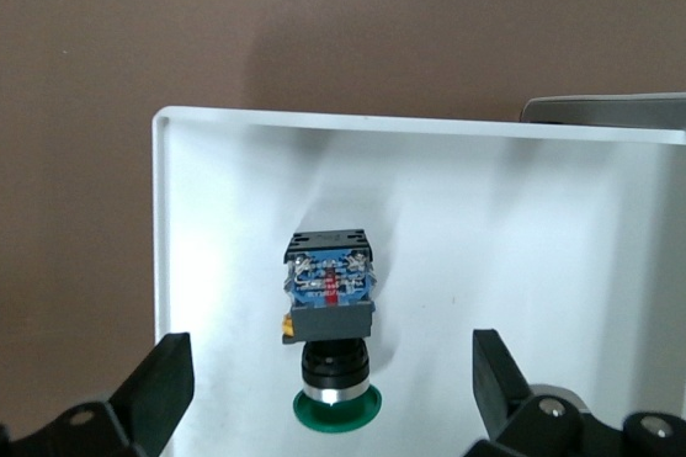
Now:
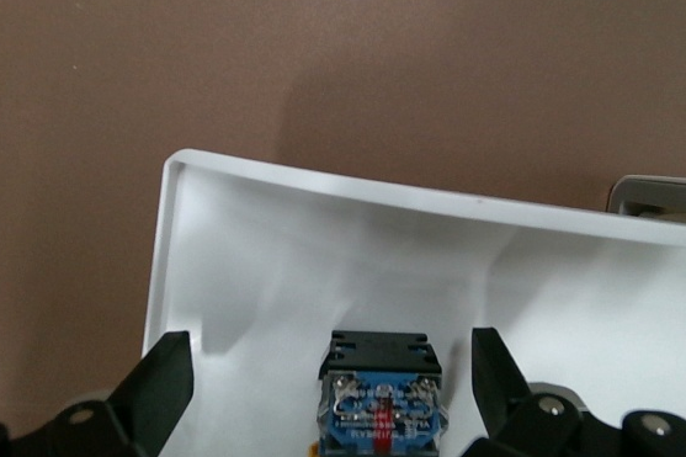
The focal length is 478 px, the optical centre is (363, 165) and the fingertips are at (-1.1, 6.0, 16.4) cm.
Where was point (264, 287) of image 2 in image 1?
[240, 206]
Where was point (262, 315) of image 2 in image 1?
[241, 225]
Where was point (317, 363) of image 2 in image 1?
[284, 257]
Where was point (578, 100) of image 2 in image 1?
[488, 40]
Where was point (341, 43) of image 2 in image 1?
[287, 11]
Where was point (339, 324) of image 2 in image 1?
[299, 226]
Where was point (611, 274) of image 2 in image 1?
[497, 171]
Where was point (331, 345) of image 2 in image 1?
[292, 240]
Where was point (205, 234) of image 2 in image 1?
[192, 169]
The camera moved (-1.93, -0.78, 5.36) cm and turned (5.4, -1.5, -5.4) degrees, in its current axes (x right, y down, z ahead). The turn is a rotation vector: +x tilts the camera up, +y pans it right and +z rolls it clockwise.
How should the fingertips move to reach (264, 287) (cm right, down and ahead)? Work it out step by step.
Same point in image 1: (240, 206)
Lens distortion: small
With the camera's turn undone = (240, 206) rotated by (-5.4, 1.5, 5.4) degrees = (246, 240)
Shift in y = 240 - 287 = -47 px
Pixels from centre = 240 - 165 = 75 px
Depth = (focal length * move down - pixels from centre * move ahead) / shift = (478 * (-0.78) - 75 * 5.36) / (-47) = (-372.84 - 402) / (-47) = -774.84 / (-47) = 16.5 cm
Right of the camera = (x - centre x) * depth / focal length = (264 - 363) * 16.5 / 478 = -3.4 cm
Down from the camera = (y - centre y) * depth / focal length = (287 - 165) * 16.5 / 478 = 4.2 cm
Offset = (right, down, depth) - fingertips = (-3.4, 4.2, 16.5) - (-1.1, 6.0, 16.4) = (-2.3, -1.8, 0.1) cm
Would the fingertips close on that exact spot? maybe
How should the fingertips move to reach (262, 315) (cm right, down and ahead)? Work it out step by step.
Same point in image 1: (241, 225)
Lens distortion: small
With the camera's turn undone = (241, 225) rotated by (-5.4, 1.5, 5.4) degrees = (245, 259)
Shift in y = 259 - 315 = -56 px
Pixels from centre = 259 - 165 = 94 px
Depth = (focal length * move down - pixels from centre * move ahead) / shift = (478 * (-0.78) - 94 * 5.36) / (-56) = (-372.84 - 503.84) / (-56) = -876.68 / (-56) = 15.7 cm
Right of the camera = (x - centre x) * depth / focal length = (262 - 363) * 15.7 / 478 = -3.3 cm
Down from the camera = (y - centre y) * depth / focal length = (315 - 165) * 15.7 / 478 = 4.9 cm
Offset = (right, down, depth) - fingertips = (-3.3, 4.9, 15.7) - (-1.1, 6.0, 16.4) = (-2.2, -1.1, -0.7) cm
Would the fingertips close on that exact spot? maybe
